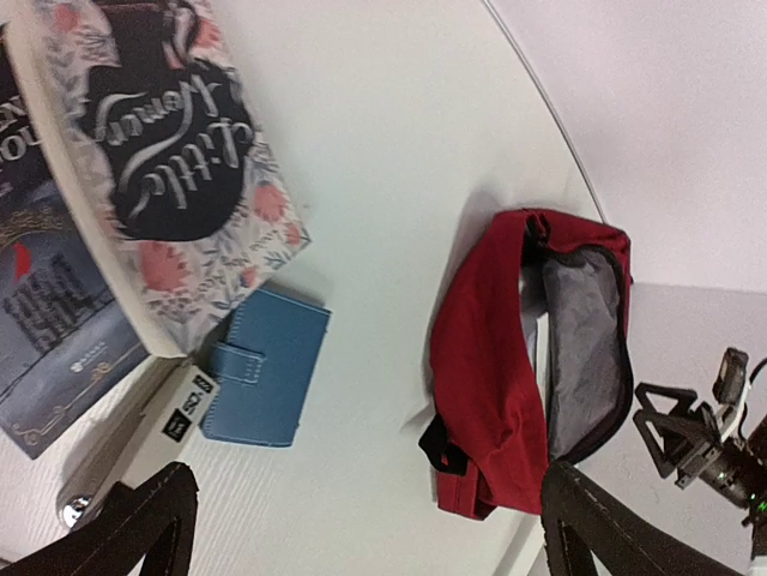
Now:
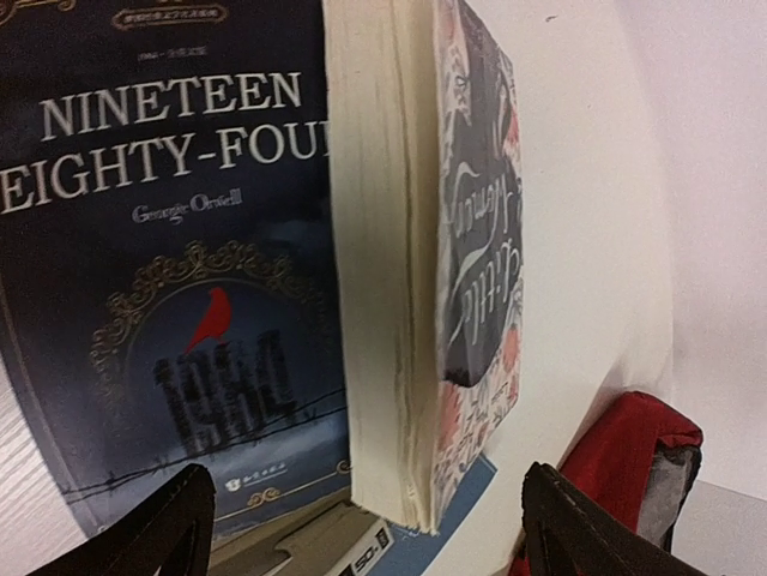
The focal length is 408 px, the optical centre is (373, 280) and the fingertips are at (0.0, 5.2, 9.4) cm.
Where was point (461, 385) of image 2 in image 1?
[172, 241]
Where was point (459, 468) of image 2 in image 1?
[214, 306]
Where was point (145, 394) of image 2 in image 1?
[4, 323]
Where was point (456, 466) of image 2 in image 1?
[204, 303]
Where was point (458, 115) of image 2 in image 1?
[94, 70]
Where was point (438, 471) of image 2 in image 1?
[161, 305]
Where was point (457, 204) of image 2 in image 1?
[107, 125]
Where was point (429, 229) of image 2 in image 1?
[66, 155]
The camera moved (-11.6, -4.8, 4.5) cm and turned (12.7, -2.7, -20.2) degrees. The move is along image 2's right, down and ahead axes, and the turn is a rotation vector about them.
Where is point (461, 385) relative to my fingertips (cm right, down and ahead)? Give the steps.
Match in image 1: (172, 241)
Lens distortion: too large to triangulate
Depth by eye ≈ 14.5 cm
Right of the camera ≈ 3.3 cm
Down from the camera ≈ 3.9 cm
Offset = (right, down, depth) − fingertips = (3.3, 3.9, 14.5) − (0.0, 5.2, 9.4) = (3.3, -1.3, 5.1) cm
If I closed now, would that point be between the fingertips? no
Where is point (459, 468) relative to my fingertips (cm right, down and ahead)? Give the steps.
Match in image 1: (214, 306)
Lens distortion: too large to triangulate
Depth by eye ≈ 15.5 cm
Right of the camera ≈ 3.6 cm
Down from the camera ≈ 7.8 cm
Offset = (right, down, depth) − fingertips = (3.6, 7.8, 15.5) − (0.0, 5.2, 9.4) = (3.6, 2.6, 6.1) cm
If I closed now, would that point be between the fingertips? no
